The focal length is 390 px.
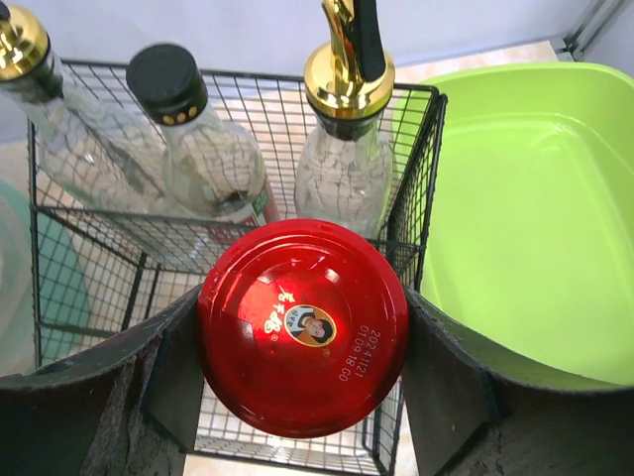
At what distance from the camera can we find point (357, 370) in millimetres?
113

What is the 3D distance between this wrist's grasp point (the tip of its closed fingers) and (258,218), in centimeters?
14.1

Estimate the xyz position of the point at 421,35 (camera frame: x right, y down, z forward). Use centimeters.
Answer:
(13.6, -26.8, 50.2)

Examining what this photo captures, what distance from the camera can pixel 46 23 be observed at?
38.9 cm

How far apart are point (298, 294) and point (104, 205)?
19.3 centimetres

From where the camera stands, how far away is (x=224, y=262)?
0.12 meters

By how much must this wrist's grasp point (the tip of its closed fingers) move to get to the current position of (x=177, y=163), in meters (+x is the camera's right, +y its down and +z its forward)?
(-0.077, -0.066, 0.077)

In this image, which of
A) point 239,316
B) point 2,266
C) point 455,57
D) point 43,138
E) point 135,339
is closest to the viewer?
point 135,339

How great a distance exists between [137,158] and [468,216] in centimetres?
35.4

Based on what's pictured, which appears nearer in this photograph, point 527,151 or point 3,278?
point 3,278

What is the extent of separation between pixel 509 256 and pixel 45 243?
439 millimetres

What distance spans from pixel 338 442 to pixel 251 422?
0.30 metres

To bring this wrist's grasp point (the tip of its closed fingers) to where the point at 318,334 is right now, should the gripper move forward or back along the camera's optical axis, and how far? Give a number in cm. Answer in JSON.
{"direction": "back", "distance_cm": 3.5}

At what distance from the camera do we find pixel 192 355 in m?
0.12

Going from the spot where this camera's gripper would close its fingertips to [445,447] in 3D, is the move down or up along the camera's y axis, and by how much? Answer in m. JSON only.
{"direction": "down", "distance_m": 0.029}

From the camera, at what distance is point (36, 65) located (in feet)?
0.54

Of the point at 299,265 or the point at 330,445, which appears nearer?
the point at 299,265

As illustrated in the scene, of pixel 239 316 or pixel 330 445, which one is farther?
pixel 330 445

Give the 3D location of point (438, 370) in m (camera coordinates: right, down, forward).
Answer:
(0.031, 0.032, 0.097)

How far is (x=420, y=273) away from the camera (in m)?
0.24

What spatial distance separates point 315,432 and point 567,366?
1.257ft

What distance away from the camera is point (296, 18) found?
17.38 inches

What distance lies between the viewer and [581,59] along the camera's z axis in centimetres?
55.3

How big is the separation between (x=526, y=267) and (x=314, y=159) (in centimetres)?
32.9

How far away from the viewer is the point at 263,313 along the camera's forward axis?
115 mm

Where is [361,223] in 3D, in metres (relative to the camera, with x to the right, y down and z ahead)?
(0.026, -0.010, 0.229)

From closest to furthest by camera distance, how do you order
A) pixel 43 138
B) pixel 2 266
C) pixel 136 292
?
pixel 43 138
pixel 2 266
pixel 136 292
